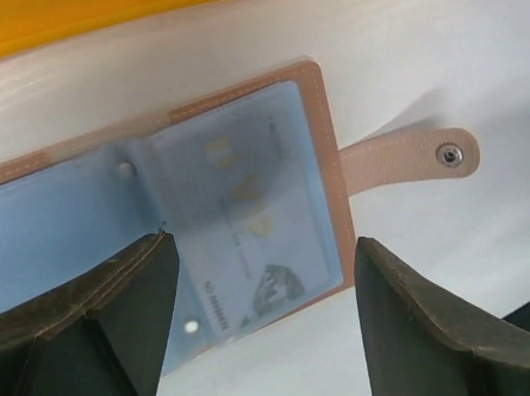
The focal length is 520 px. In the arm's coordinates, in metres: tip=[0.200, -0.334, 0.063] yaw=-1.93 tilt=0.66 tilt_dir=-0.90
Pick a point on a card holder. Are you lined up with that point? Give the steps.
Card holder: at (225, 170)
Spot straight below the gripper: (219, 191)
Gap right in the picture ≈ 0.003 m
Gap up in the picture ≈ 0.007 m
Picture right, in the arm's axes = (cos(yaw), sin(yaw)) = (cos(-1.93), sin(-1.93)) = (-0.352, -0.936)
Picture up, in the arm's axes = (-sin(yaw), cos(yaw)) = (0.936, -0.352)
Move = gap right × picture right + gap up × picture up = 0.003 × (-0.352, -0.936) + 0.007 × (0.936, -0.352) = (0.005, -0.005) m
Goal = tip + move = (0.200, -0.334) + (0.005, -0.005) = (0.205, -0.339) m
Distance to move = √(0.005² + (-0.005)²) = 0.007 m
Lined up (within 0.02 m)? 0.007 < 0.02, so yes
